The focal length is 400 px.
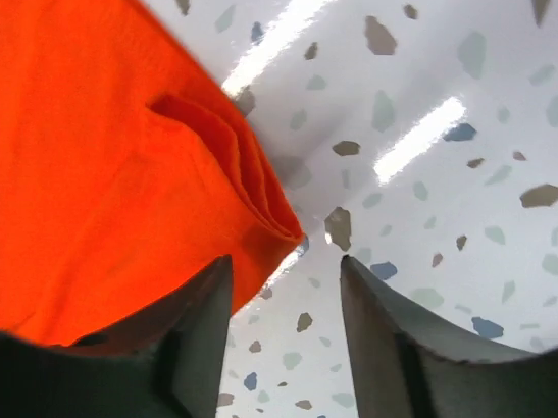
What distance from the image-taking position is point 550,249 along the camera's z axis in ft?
0.71

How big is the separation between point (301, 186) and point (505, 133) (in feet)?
0.35

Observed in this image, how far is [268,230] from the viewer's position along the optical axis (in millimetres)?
217

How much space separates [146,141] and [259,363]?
160 mm

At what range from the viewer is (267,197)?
22.1 centimetres

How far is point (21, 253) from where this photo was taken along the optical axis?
0.26 metres

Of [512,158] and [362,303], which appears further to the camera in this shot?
[512,158]

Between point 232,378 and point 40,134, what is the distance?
0.644 feet

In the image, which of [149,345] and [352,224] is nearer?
[149,345]

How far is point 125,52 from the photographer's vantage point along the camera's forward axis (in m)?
0.21

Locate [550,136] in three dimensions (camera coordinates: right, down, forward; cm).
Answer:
(13.6, -3.7, 19.7)

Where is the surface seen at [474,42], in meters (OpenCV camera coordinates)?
(0.093, -0.079, 0.188)

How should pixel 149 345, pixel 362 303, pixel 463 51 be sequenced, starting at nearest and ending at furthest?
pixel 149 345 < pixel 362 303 < pixel 463 51

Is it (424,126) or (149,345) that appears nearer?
(149,345)

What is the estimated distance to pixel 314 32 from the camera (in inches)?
7.73

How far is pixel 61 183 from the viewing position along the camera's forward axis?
0.782ft

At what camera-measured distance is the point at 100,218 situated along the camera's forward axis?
24.2 centimetres

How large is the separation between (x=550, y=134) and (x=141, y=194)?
221 millimetres

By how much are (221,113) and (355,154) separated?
0.242 feet

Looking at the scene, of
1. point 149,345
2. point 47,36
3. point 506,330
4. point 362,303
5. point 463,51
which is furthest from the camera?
point 506,330

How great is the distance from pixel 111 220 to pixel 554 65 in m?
0.25

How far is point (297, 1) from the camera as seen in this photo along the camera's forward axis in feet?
0.63

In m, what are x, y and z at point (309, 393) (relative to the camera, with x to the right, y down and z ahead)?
(0.021, 0.126, 0.271)
